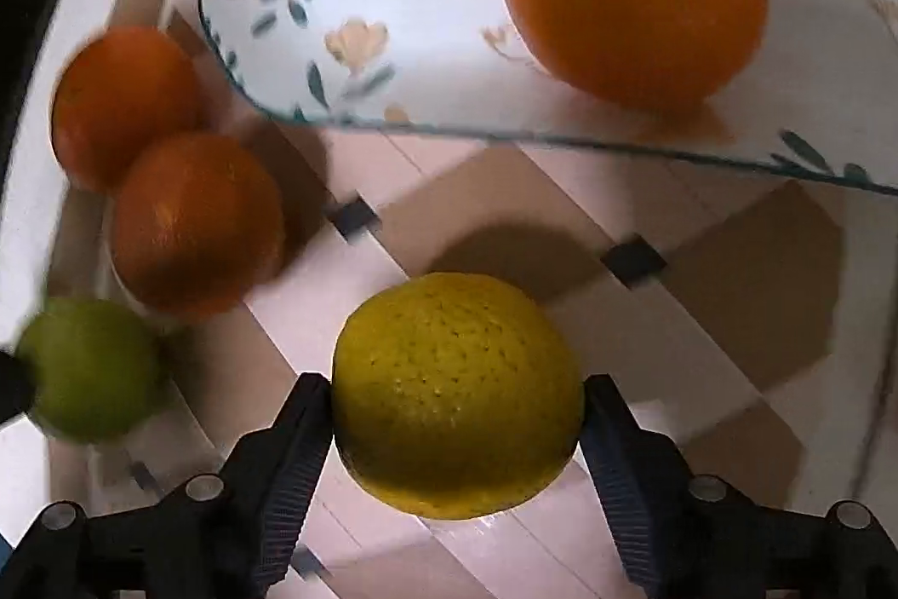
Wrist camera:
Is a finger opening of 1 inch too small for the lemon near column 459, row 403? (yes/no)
Yes
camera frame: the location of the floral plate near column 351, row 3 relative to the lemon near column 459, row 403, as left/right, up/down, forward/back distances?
Left 1.3 inches, up 4.2 inches, forward 2.5 inches
